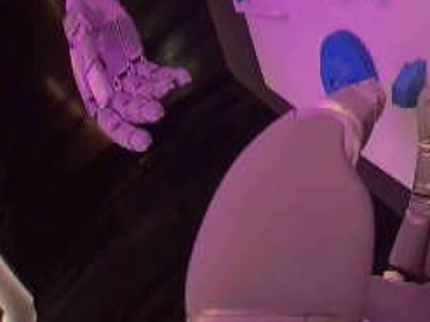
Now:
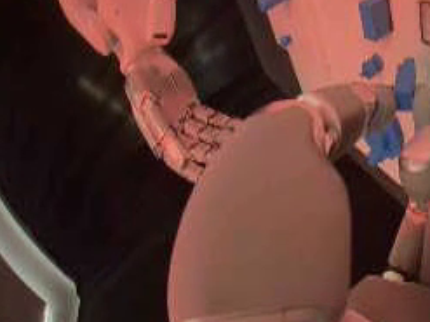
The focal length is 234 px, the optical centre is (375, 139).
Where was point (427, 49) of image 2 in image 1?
out of view
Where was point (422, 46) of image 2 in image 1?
out of view
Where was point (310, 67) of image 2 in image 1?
[270, 28]
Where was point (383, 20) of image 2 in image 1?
out of view
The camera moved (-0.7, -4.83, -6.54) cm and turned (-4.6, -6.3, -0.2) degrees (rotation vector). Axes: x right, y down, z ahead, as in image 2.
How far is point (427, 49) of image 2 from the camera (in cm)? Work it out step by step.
Match in image 1: out of view, so can't triangulate
Estimated depth ≈ 14.3 cm
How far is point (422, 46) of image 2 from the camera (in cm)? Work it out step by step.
Match in image 1: out of view, so can't triangulate
Estimated depth ≈ 14.4 cm
